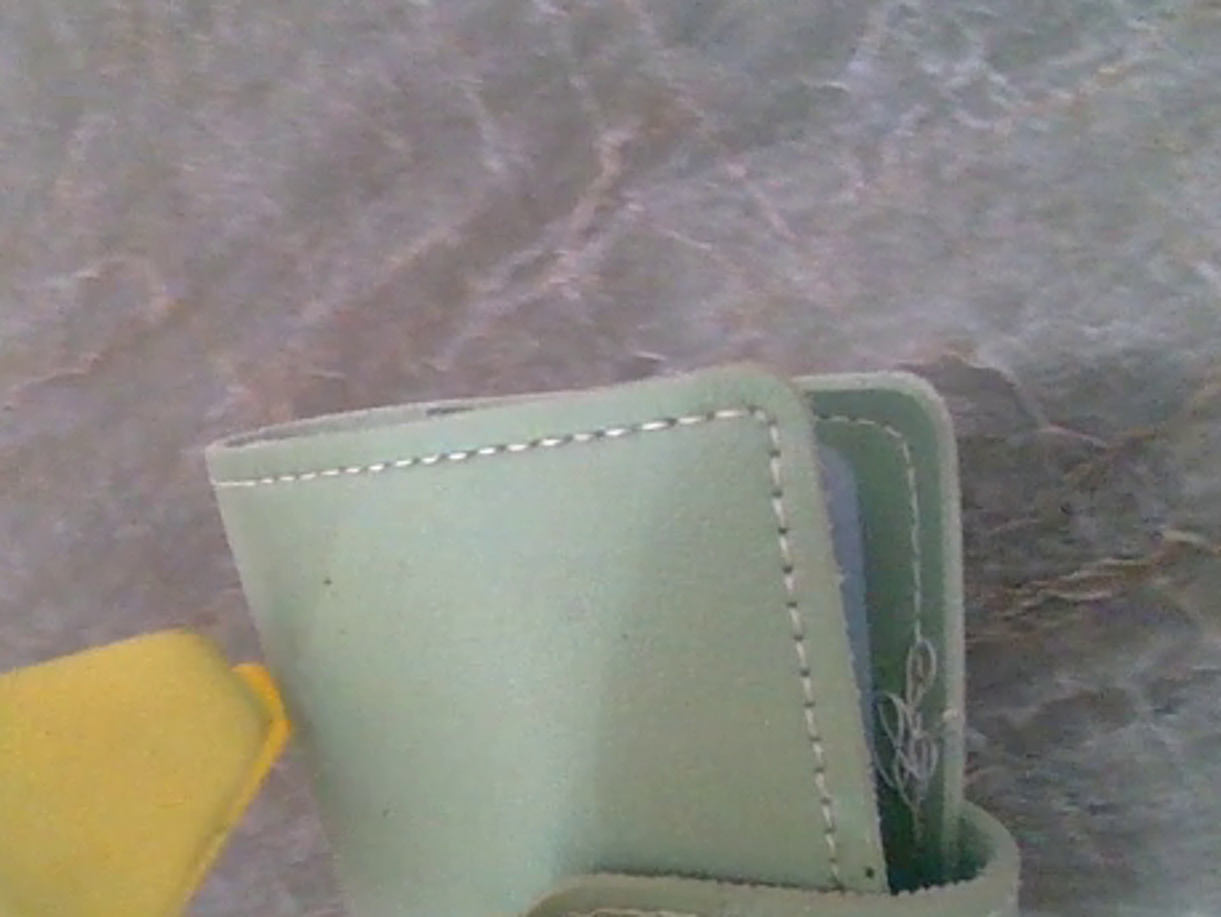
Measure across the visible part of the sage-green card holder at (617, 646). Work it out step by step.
Real size ≈ 6.6 cm
Opposite edges: (318, 794), (961, 697)
Apparent size = sqrt((961 - 318)^2 + (794 - 697)^2) = 650 px
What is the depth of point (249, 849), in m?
0.283
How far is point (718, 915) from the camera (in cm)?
8.8
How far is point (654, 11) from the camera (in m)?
0.161
